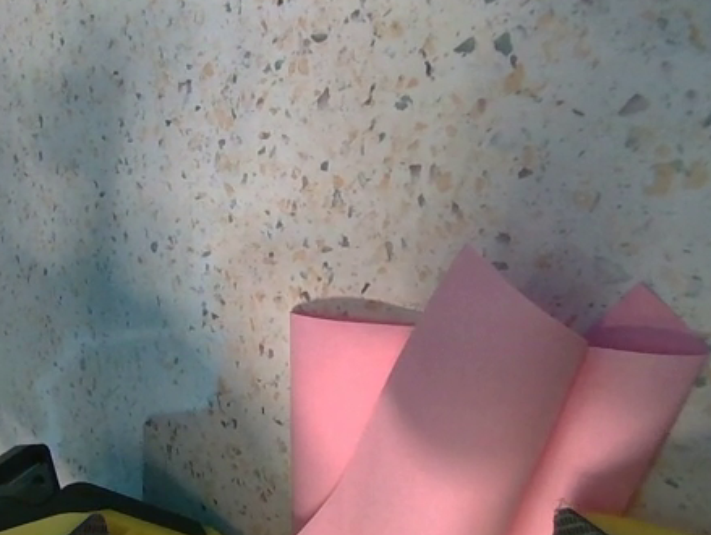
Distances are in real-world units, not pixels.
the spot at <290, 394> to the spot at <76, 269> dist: 10.5cm.
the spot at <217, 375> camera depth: 15.6cm.
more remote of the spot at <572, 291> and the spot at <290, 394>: The spot at <290, 394>.
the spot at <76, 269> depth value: 20.4cm.
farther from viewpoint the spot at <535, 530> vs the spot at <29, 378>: The spot at <29, 378>.
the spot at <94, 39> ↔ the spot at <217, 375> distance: 10.7cm.
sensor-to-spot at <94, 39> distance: 18.5cm.
